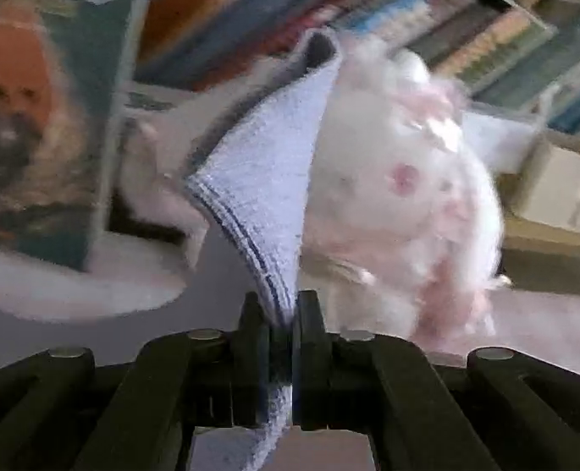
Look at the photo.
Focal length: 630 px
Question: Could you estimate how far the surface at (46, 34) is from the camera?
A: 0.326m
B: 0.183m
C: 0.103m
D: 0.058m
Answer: A

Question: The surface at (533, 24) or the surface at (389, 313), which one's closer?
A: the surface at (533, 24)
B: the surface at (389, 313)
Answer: B

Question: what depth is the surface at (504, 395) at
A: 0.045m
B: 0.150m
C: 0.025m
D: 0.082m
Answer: D

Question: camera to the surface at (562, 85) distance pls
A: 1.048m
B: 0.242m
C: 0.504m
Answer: C

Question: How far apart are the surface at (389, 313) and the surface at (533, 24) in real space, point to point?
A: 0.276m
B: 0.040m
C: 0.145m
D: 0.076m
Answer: A

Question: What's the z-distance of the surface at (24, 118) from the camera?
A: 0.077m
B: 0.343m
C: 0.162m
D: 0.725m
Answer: B

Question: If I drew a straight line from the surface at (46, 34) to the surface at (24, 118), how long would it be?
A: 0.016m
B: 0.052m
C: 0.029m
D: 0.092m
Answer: B

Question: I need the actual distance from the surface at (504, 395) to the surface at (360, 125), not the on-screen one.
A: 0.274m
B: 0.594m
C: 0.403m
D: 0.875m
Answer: A

